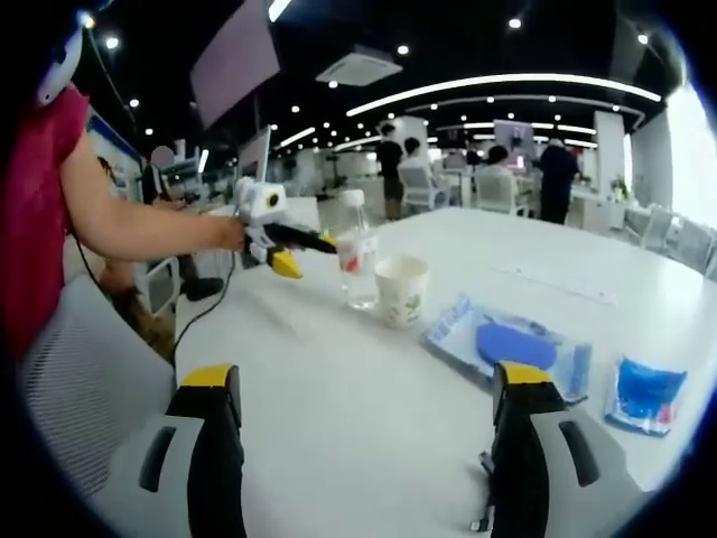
The camera defines the axes x right, y down, z forward. What's the position of the bottle relative to it in millimetres?

[-10, -32, 329]

Report x, y, z in millimetres for the white paper cup, relative to the camera, with axes x right, y down, z forward.

[44, 46, 289]

